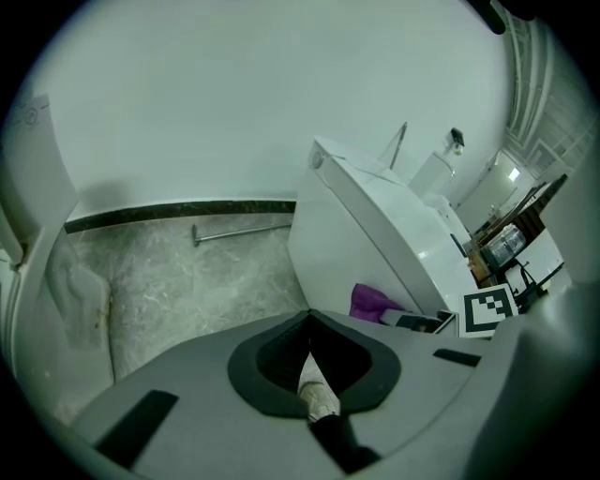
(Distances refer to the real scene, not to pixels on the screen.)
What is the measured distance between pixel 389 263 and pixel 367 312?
102 millimetres

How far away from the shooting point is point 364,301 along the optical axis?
249mm

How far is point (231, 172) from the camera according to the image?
0.576 m

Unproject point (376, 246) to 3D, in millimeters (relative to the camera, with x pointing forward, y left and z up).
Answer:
(256, -138, -12)

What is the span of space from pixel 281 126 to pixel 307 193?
338 mm

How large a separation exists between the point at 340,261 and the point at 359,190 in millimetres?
176

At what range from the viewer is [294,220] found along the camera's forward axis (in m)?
0.586

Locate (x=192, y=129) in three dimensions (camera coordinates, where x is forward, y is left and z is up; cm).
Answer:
(36.3, 41.3, 40.8)

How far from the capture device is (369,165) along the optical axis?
0.402 m

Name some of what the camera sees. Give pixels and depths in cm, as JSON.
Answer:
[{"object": "toilet", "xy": [375, 233], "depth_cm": 25.4}, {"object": "metal rod", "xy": [240, 232], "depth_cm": 67.6}]

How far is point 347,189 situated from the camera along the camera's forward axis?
0.971 ft

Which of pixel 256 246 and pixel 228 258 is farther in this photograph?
pixel 256 246

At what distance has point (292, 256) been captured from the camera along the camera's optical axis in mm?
653

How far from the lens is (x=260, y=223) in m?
0.776

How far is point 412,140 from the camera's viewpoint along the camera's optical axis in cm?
72.5

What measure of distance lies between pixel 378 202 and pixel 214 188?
69.8 centimetres

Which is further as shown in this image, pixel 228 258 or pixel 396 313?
pixel 228 258

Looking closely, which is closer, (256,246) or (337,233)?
(337,233)
